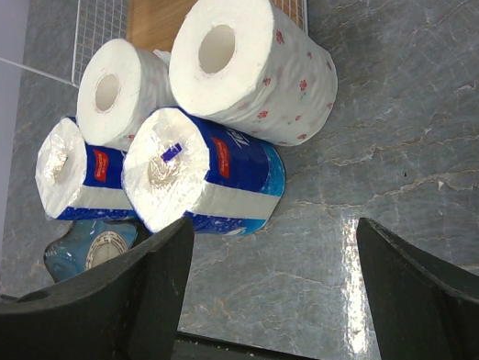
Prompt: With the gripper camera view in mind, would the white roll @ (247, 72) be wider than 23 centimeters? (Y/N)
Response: N

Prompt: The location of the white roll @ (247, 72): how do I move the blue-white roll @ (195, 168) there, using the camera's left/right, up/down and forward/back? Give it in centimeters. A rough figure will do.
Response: 4 centimeters to the right, 7 centimeters up, 2 centimeters back

